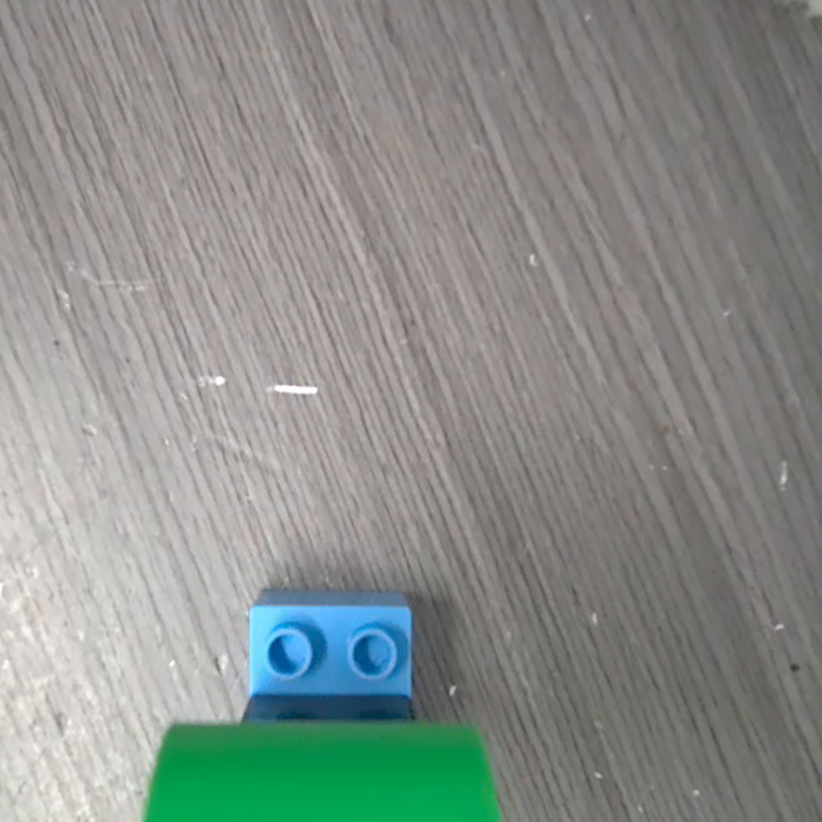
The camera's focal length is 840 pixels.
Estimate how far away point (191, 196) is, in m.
0.181
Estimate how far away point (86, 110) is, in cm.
18.1
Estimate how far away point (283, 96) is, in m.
0.180
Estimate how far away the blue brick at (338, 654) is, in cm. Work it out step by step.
Real size ≈ 3.1 cm
Endpoints: (249, 654), (411, 654)
Apparent size = 411 - 249 = 162 px
Distance from the camera = focal length · real size / apparent size = 840 · 3.1 / 162 = 16.1 cm
